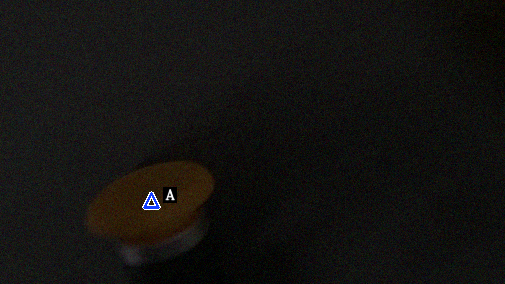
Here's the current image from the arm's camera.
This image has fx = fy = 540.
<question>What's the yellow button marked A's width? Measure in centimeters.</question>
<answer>3.9 centimeters, roughly.</answer>
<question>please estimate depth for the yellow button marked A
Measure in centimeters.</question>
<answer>Maybe 15.1 centimeters.</answer>
